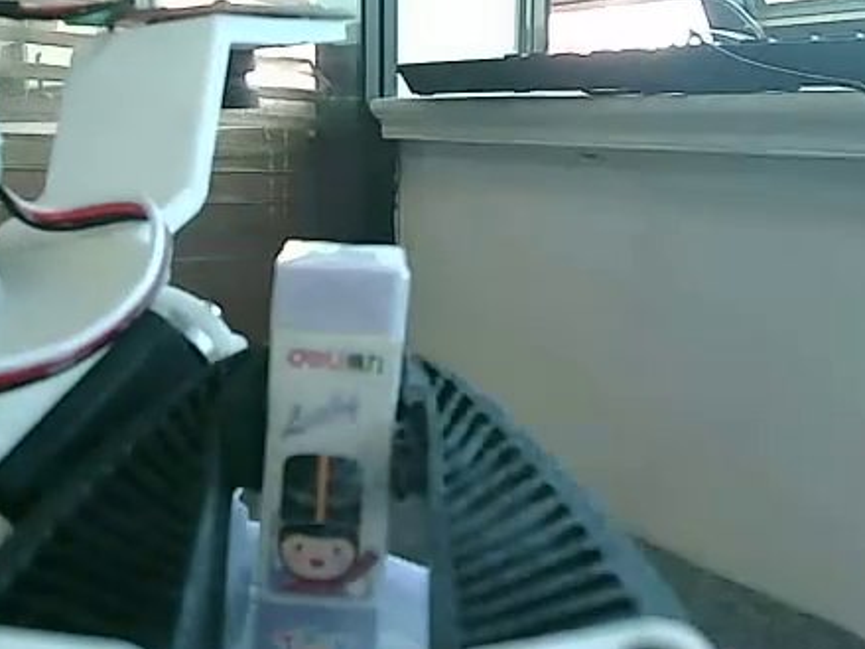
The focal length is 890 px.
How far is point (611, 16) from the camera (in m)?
1.188
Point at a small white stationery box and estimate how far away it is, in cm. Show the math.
Location: (333, 421)
Opposite edges: (265, 456), (391, 464)
Size in pixels = sqrt((391 - 265)^2 + (464 - 456)^2) = 126 px
Physical size ≈ 1.6 cm
Distance from the camera = focal length * physical size / size in pixels = 890 * 1.6 / 126 = 11.3 cm
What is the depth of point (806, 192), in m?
0.435
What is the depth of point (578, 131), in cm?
52.8
